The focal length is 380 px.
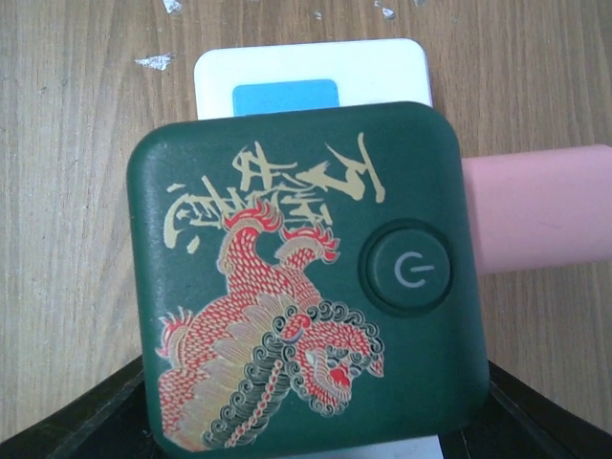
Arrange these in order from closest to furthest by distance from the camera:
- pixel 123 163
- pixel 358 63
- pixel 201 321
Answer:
pixel 201 321, pixel 358 63, pixel 123 163

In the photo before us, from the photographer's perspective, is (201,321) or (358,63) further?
(358,63)

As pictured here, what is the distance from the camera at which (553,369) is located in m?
0.155

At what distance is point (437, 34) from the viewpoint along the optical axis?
159mm

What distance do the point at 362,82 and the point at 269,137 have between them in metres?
0.077

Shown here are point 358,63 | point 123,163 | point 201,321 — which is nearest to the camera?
point 201,321

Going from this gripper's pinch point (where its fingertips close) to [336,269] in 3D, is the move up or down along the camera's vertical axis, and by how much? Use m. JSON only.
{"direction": "up", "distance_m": 0.027}

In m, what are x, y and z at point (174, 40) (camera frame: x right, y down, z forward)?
(-0.053, -0.076, 0.149)

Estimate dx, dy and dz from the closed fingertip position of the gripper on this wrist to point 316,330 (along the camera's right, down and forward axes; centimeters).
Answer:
(0.1, -1.8, -3.8)

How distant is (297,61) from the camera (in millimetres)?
121

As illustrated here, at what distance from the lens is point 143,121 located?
146 mm

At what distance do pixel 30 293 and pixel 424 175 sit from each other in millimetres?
150

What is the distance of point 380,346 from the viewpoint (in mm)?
58

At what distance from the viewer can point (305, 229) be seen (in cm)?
5.8

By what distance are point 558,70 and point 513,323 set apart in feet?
0.369

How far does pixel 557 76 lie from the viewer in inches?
6.40

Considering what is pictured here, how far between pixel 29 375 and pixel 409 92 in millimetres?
170

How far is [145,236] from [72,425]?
0.033m

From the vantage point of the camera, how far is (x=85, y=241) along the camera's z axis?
0.142m

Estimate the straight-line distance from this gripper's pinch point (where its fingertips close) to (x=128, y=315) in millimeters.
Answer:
82

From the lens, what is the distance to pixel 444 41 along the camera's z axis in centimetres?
15.9

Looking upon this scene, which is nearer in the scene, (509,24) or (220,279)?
(220,279)

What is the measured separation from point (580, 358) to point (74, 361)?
8.02 inches

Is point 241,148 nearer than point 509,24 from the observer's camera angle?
Yes

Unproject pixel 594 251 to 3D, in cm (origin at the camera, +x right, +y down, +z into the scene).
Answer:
(5.7, 0.4, 7.4)

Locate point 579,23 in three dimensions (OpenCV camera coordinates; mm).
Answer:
(121, -92, 165)

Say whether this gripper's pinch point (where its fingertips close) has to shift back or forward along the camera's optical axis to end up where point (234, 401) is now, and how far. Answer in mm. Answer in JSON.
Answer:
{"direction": "back", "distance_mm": 39}
